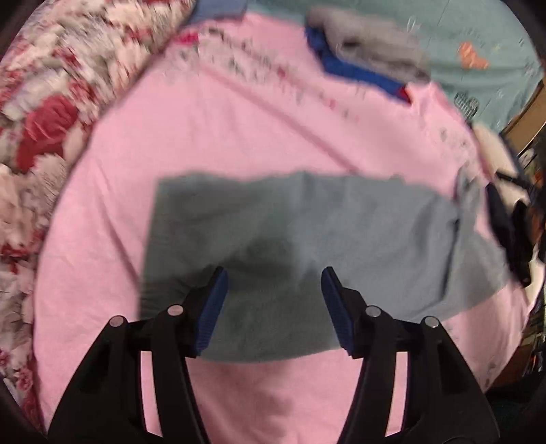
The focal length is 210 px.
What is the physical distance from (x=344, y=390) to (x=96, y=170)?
28.4 cm

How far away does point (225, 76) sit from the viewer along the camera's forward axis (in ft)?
0.774

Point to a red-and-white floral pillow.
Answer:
(44, 102)

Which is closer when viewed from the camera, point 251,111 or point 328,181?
point 328,181

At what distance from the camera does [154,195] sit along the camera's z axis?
15.5cm

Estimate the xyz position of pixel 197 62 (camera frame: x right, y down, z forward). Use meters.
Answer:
(-0.111, -0.229, 0.235)

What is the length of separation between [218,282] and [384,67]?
426mm

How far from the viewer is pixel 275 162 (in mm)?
198

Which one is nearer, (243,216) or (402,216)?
(243,216)

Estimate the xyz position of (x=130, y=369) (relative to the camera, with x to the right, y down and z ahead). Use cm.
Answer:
(-4.9, 5.3, 4.5)

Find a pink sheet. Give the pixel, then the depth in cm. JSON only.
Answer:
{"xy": [238, 136], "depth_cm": 20.1}

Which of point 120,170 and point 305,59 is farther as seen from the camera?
point 305,59

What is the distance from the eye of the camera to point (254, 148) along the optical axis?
199 millimetres

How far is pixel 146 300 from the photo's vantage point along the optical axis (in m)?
0.115

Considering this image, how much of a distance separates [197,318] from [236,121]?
199 millimetres

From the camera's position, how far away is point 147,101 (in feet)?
0.635

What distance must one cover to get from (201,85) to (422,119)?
0.450 meters

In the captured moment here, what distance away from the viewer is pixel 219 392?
0.327ft

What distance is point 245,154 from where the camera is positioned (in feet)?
0.635
